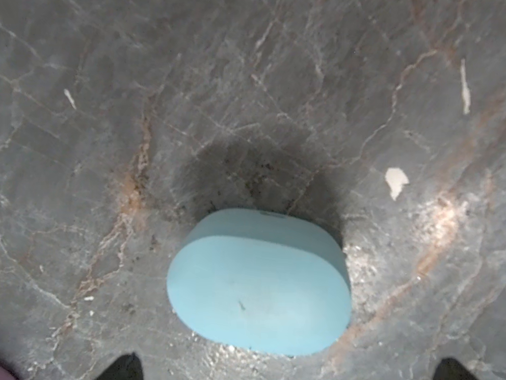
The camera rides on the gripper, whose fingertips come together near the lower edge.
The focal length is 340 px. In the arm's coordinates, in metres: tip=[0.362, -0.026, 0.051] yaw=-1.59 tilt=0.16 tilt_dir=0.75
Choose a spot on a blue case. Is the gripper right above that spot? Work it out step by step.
Blue case: pixel (260, 282)
Where the gripper would land: (291, 327)
Error right in the picture ~ -0.010 m
Error up in the picture ~ 0.016 m
Picture right, in the arm's axes = (cos(yaw), sin(yaw)) = (cos(-1.59), sin(-1.59)) = (-0.019, -1.000)
Picture up, in the arm's axes = (-sin(yaw), cos(yaw)) = (1.000, -0.019)
Move = error right * picture right + error up * picture up = -0.010 * (-0.019, -1.000) + 0.016 * (1.000, -0.019) = (0.016, 0.010) m
Goal = tip + move = (0.362, -0.026) + (0.016, 0.010) = (0.378, -0.016) m
Length of the move = sqrt(0.016**2 + 0.010**2) = 0.019 m
Lined up (within 0.02 m)? 0.019 < 0.02, so yes
